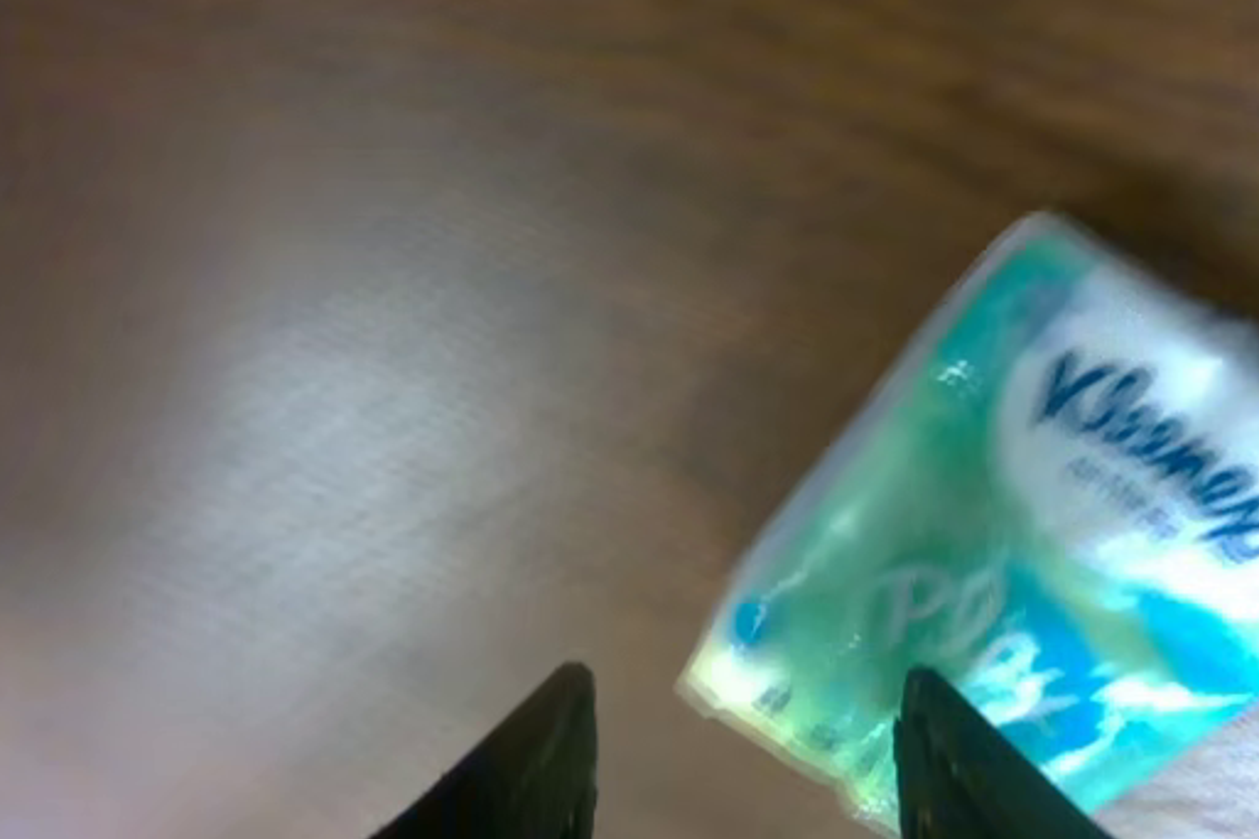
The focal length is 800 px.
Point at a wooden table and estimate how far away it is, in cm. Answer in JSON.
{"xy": [334, 344], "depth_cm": 15.0}
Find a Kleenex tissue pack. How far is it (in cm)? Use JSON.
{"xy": [1083, 553], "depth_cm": 10.0}
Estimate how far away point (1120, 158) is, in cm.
9.8
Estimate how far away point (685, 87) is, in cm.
11.3
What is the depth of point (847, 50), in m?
0.10
